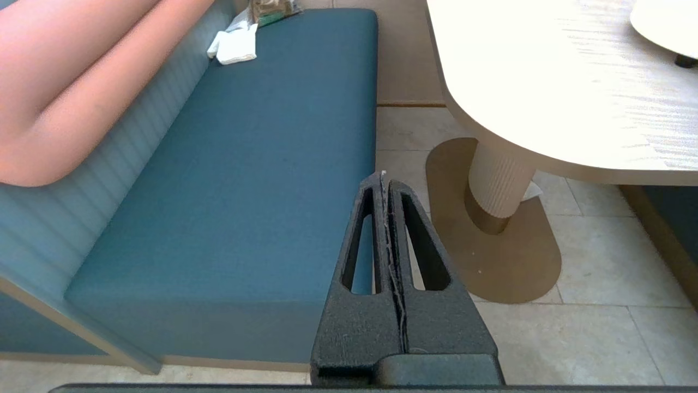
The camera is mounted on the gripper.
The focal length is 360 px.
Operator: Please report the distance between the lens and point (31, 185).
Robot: approx. 490 mm
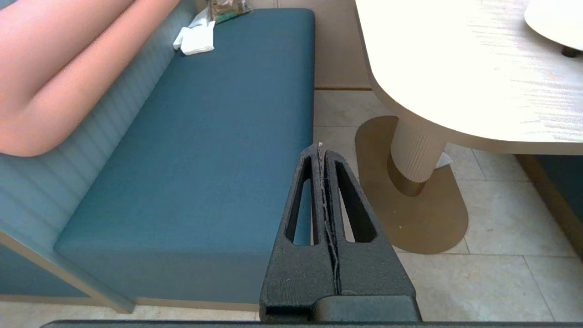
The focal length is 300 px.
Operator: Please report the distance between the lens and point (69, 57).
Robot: approx. 553 mm
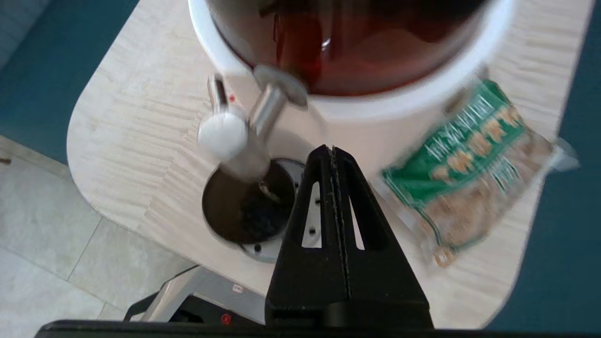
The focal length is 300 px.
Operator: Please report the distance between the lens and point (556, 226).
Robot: approx. 621 mm
